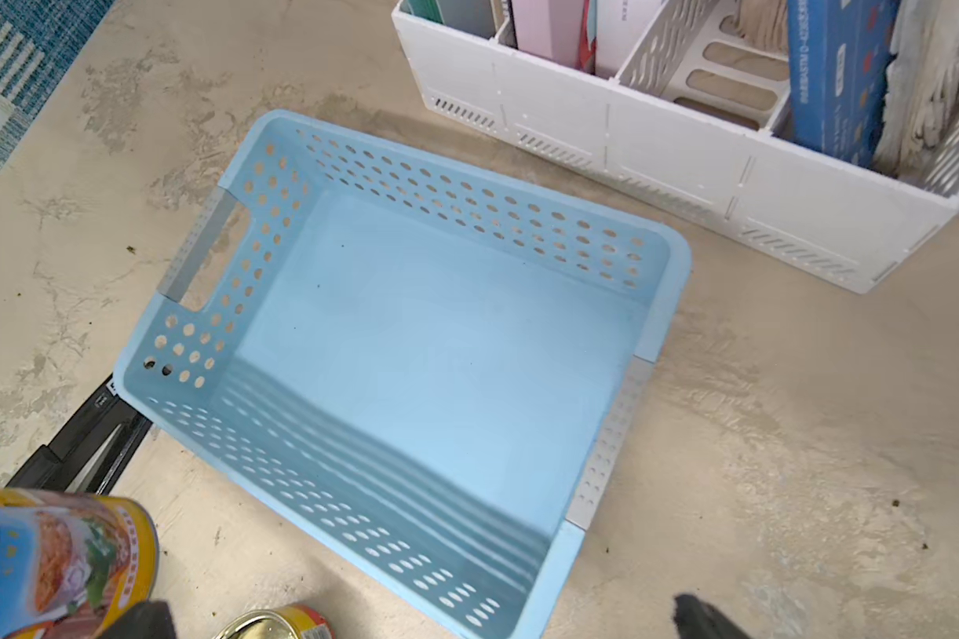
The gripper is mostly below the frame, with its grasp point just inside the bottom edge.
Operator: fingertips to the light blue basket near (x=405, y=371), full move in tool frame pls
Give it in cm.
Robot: Left: 1.3 centimeters / down: 10.3 centimeters / forward: 26.6 centimeters
